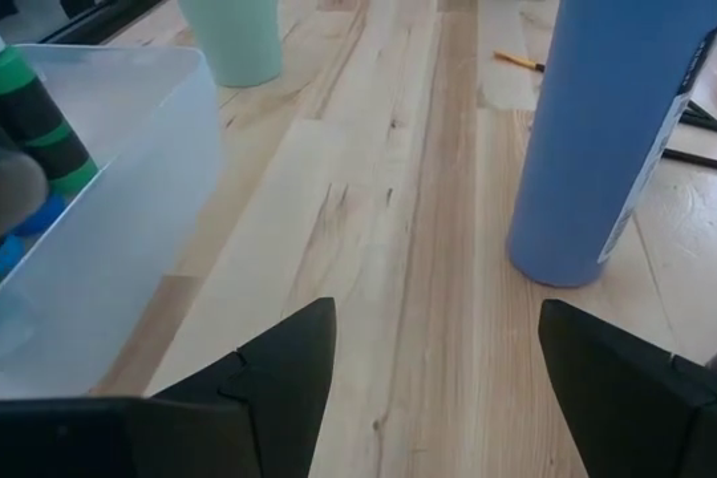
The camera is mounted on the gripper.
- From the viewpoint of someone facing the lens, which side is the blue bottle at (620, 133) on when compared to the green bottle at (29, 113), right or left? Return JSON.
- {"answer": "left"}
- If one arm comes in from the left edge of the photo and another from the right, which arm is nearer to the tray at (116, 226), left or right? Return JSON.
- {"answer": "left"}
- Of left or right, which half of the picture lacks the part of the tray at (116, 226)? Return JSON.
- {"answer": "right"}
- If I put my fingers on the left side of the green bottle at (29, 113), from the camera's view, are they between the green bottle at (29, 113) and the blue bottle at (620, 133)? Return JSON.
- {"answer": "no"}
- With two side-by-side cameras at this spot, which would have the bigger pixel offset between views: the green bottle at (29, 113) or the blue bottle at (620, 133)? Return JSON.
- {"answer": "the blue bottle"}
